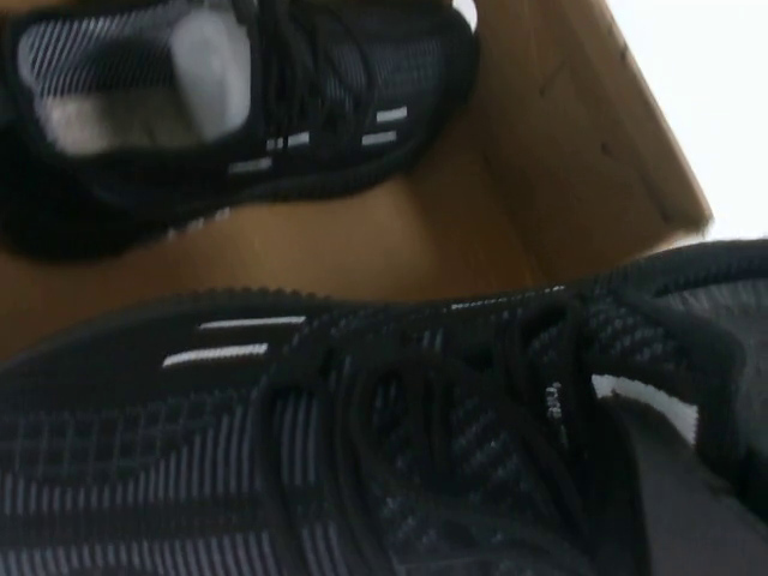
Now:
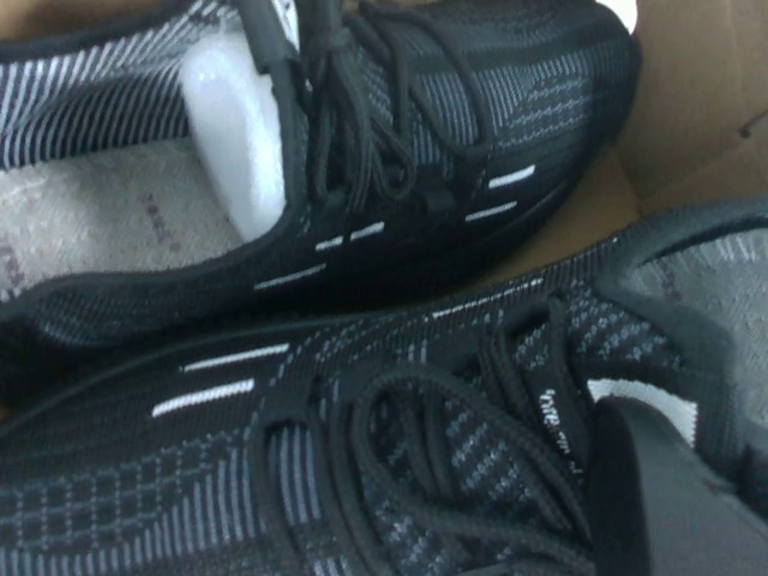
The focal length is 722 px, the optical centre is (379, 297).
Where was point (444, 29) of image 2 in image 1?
[346, 16]
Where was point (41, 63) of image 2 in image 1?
[93, 20]
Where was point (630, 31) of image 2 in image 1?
[472, 31]
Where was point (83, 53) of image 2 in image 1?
[119, 16]
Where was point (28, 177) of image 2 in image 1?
[66, 102]
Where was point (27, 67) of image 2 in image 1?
[84, 22]
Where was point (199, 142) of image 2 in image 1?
[182, 83]
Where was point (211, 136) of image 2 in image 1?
[193, 78]
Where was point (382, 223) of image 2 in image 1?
[307, 133]
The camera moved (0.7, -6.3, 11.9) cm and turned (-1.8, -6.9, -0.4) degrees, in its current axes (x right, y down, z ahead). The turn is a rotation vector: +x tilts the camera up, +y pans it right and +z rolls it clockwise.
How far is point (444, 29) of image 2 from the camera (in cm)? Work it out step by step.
Same point in image 1: (346, 16)
Lens distortion: small
Corrected for the turn = (346, 16) rotated by (1.8, 6.9, 0.4) degrees = (435, -11)
Parallax in y = -11 - 29 = -40 px
Pixels from centre = -11 - 297 = -308 px
Depth = (focal length * move down - pixels from centre * move ahead) / parallax = (722 * (-6.3) - (-308) * 11.9) / (-40) = (-4548.6 - (-3665.2)) / (-40) = -883.4 / (-40) = 22.1 cm
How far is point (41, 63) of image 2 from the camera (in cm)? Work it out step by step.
Same point in image 1: (93, 20)
Lens distortion: small
Corrected for the turn = (93, 20) rotated by (1.8, 6.9, 0.4) degrees = (189, 3)
Parallax in x = 189 - 41 = 148 px
Pixels from centre = 189 - 379 = -190 px
Depth = (focal length * move right - pixels from centre * move ahead) / parallax = (722 * 0.7 - (-190) * 11.9) / 148 = (505.4 - (-2261)) / 148 = 2766.4 / 148 = 18.7 cm
